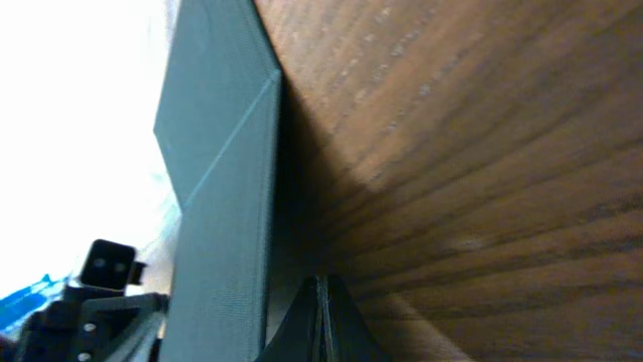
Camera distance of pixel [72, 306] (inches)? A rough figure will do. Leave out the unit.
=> 10
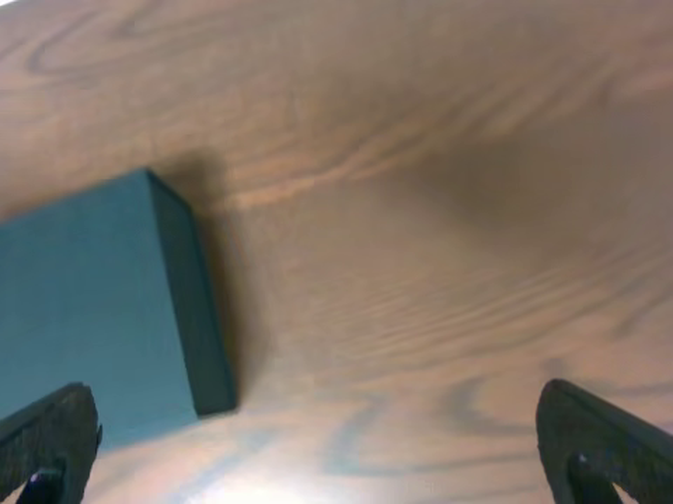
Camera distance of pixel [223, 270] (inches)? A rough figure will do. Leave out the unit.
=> 15
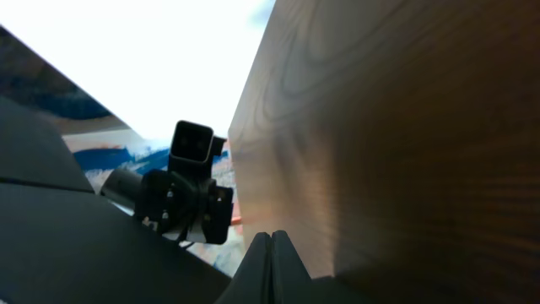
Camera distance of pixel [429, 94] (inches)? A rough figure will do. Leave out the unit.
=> 5
